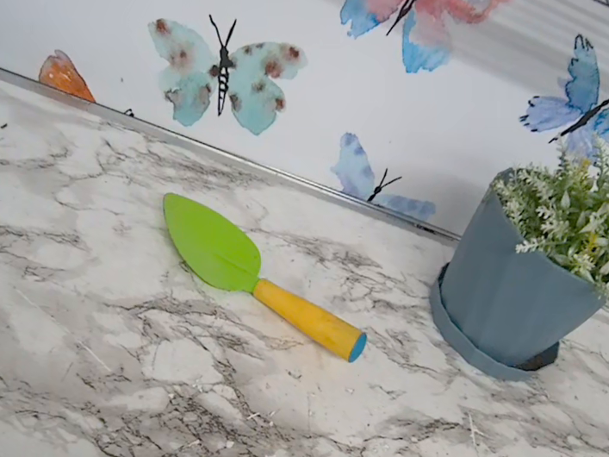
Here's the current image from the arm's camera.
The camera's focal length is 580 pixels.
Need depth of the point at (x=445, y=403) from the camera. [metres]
0.476 meters
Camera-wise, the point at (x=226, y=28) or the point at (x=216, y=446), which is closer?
the point at (x=216, y=446)
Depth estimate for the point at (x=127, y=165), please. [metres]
0.543 meters
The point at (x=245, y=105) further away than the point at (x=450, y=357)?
yes
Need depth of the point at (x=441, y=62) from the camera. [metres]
0.600 meters
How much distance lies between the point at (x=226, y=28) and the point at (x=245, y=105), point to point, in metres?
0.071 meters
